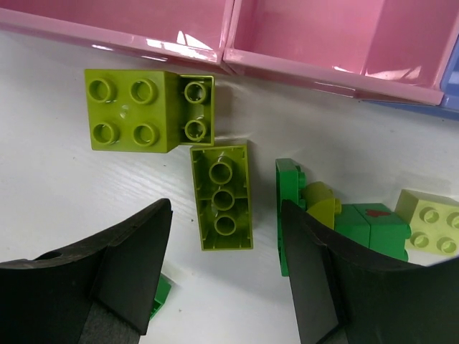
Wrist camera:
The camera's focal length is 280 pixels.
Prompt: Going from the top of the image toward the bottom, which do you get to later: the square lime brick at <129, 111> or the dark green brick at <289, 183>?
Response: The dark green brick.

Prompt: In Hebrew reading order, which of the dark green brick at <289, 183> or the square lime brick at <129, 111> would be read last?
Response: The square lime brick.

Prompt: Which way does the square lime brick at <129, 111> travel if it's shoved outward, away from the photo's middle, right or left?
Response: Left.

